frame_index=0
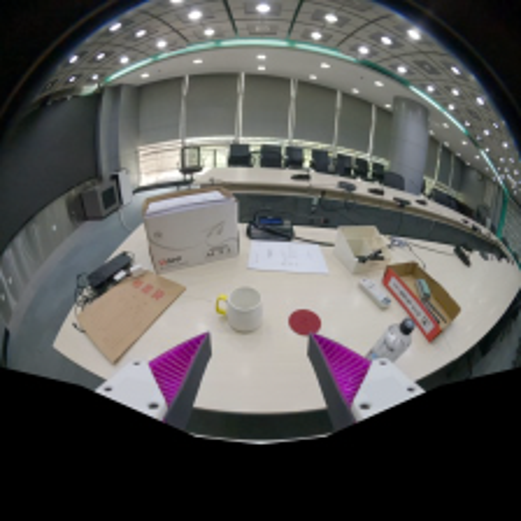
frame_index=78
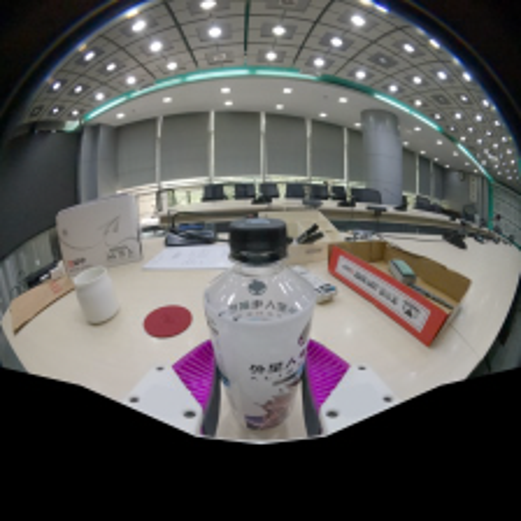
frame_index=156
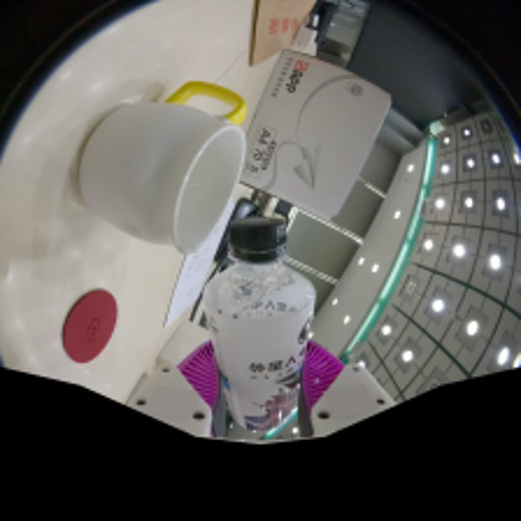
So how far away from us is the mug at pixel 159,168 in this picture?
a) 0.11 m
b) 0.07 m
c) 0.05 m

b

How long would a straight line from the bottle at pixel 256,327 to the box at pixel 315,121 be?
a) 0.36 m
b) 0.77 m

a

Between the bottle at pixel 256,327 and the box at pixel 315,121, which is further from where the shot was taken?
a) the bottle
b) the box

b

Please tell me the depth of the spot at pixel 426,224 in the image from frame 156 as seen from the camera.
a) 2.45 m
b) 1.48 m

a

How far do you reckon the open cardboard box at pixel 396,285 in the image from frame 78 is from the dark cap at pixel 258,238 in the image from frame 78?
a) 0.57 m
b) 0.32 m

b

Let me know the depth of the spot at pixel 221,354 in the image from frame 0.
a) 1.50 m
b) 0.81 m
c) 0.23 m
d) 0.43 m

d

